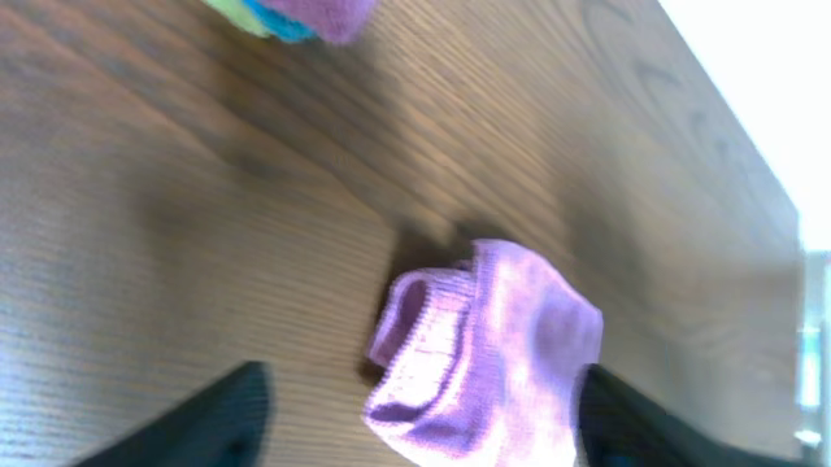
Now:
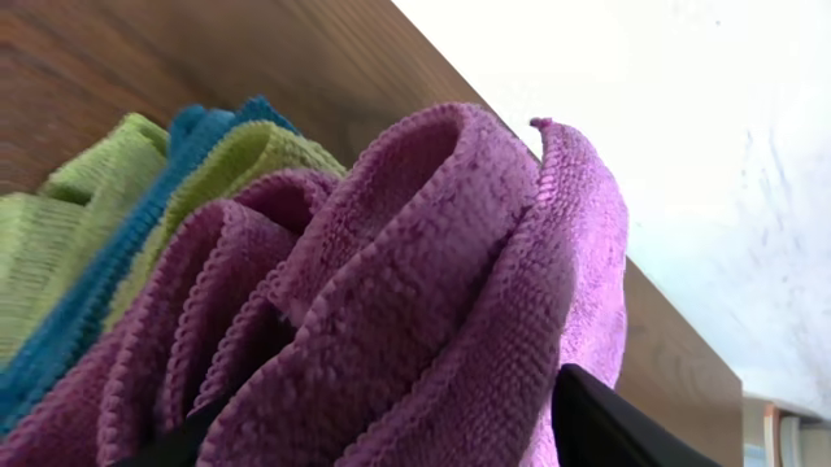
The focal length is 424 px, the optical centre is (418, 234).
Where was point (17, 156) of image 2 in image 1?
out of view
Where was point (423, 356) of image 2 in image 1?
moved
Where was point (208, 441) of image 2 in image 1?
on the gripper
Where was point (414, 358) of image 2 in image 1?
moved
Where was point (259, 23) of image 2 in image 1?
out of view
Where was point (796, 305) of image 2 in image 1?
out of view
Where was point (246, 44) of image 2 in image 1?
out of view
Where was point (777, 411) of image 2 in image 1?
out of view
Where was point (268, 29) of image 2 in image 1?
out of view
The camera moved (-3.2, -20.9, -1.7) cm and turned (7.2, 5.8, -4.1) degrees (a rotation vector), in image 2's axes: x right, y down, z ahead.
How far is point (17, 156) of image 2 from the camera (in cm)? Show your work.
Match in image 1: out of view, so can't triangulate
Depth ≈ 14.5 cm
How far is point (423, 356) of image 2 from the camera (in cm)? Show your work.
Match in image 1: it moved, so can't triangulate
Depth ≈ 7.2 cm
